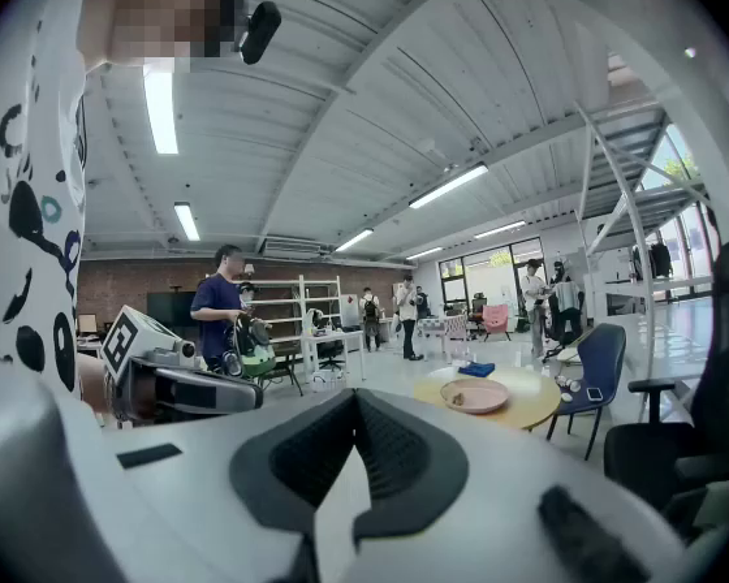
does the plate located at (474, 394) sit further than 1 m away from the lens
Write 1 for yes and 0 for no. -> 0
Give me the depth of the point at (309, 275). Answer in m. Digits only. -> 4.75
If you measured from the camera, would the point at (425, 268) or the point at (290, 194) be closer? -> point at (290, 194)
